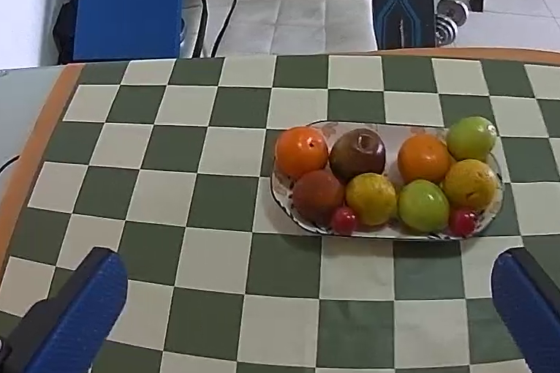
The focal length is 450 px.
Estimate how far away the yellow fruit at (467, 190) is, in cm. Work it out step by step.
Real span ≈ 5.6 cm
Edge pixels: (459, 207), (482, 161)
Span in pixels = √((482 - 459)² + (207 - 161)²) = 51 px
Depth = focal length · real span / span in pixels = 450 · 5.6 / 51 = 49.4 cm
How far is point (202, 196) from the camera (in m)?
0.531
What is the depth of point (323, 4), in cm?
126.2
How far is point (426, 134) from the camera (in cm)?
52.4
